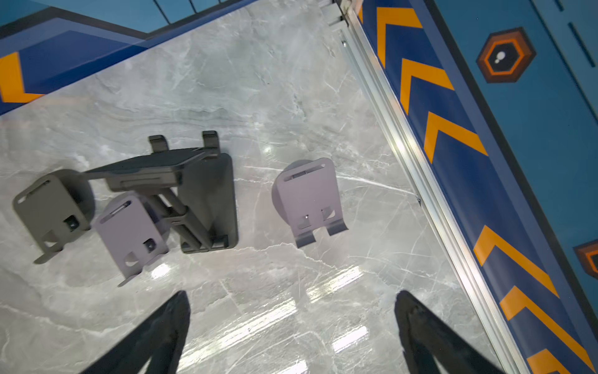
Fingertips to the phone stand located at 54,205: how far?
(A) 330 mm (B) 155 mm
A
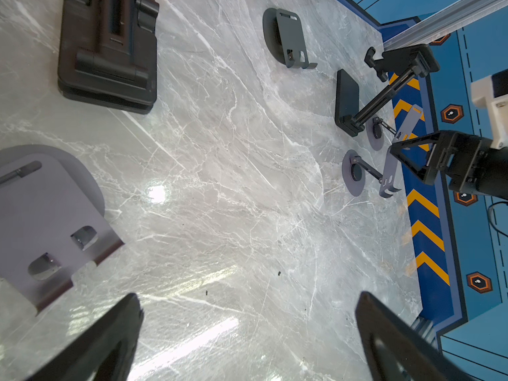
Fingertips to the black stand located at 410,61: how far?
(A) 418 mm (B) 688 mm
A
